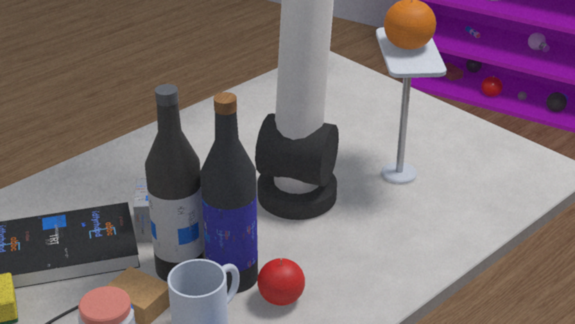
From the camera, how far is the spot at (114, 281)?
1.2 m.
How far is the book at (68, 245) from me, looking through this camera?
1.3 m.
What depth would a depth sensor at the camera report for the mug at (199, 284)?
1.2 m.
